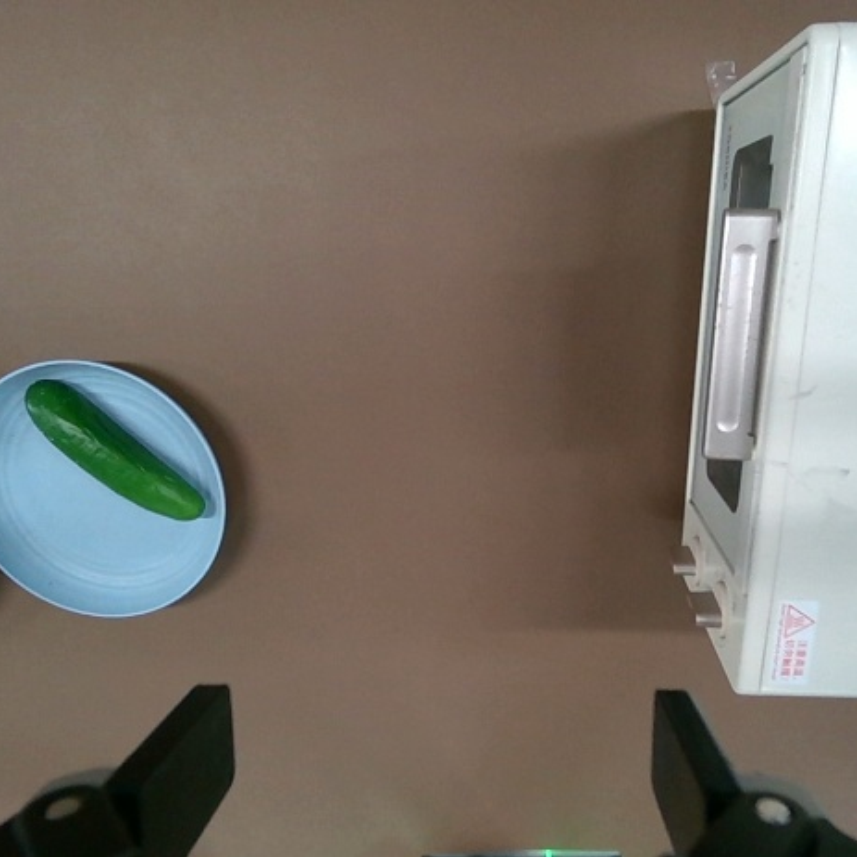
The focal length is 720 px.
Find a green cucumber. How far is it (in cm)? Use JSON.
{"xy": [71, 421], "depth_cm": 55.7}
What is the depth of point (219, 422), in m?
0.59
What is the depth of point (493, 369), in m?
0.58
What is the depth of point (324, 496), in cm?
61.2
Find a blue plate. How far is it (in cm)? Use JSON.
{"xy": [87, 550], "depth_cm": 62.2}
